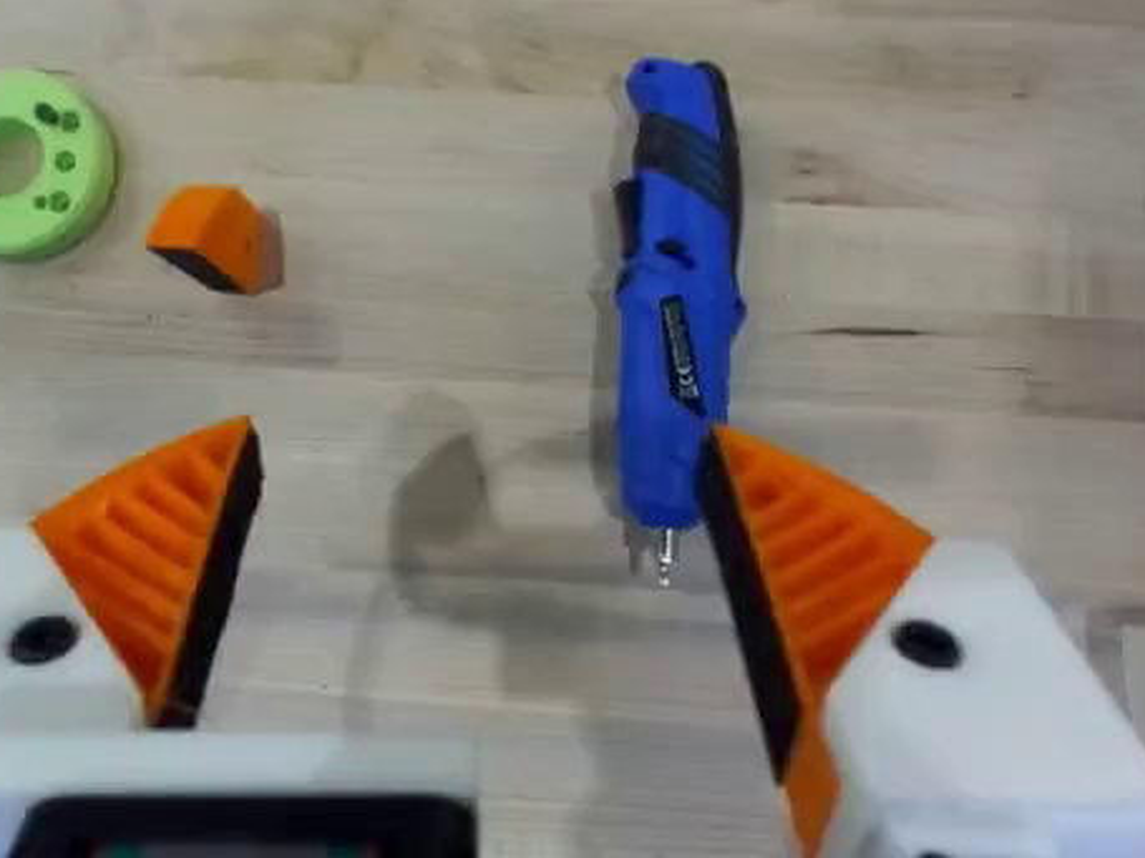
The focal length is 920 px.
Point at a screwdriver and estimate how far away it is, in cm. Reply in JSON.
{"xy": [680, 200], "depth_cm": 38.9}
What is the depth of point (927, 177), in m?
0.424
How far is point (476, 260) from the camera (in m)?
0.428
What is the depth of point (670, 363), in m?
0.377
